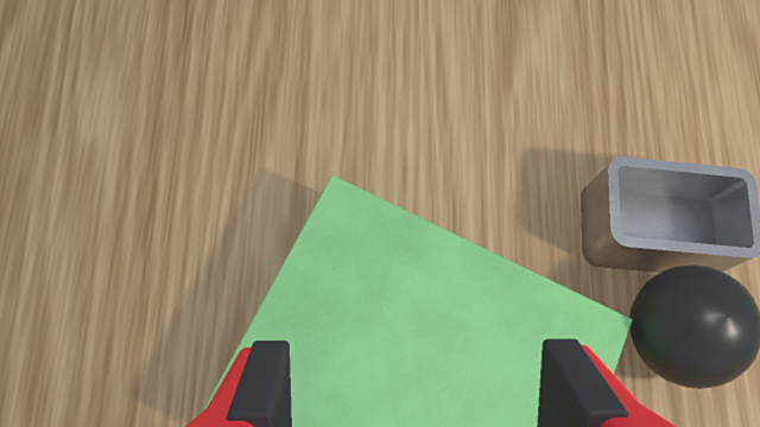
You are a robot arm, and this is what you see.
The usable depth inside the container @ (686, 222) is 3.8 cm.
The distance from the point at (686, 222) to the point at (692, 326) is 10.1 cm.
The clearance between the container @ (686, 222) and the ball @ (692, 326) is 0.5 cm.
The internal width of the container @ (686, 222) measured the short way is 4.2 cm.
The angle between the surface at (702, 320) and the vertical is 67°.
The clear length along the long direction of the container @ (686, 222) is 7.6 cm.
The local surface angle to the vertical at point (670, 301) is 41°.
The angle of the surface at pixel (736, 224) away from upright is 0°.
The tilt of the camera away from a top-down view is 20°.
